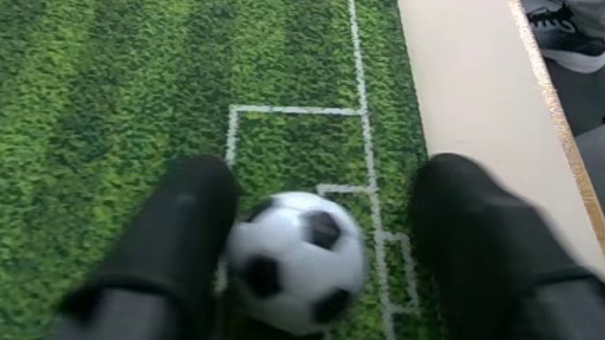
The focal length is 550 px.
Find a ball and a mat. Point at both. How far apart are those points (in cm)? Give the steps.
Ball: pixel (297, 260), depth: about 8.7 cm
Mat: pixel (50, 96), depth: about 12.9 cm
Offset across the image: about 6.5 cm
Depth offset = 12.9 - 8.7 = 4.2 cm
Total distance = sqrt(offset across the image^2 + depth offset^2) = sqrt(6.5^2 + 4.2^2) = 7.7 cm
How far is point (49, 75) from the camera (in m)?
0.133
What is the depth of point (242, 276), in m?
0.093
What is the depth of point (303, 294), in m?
0.087
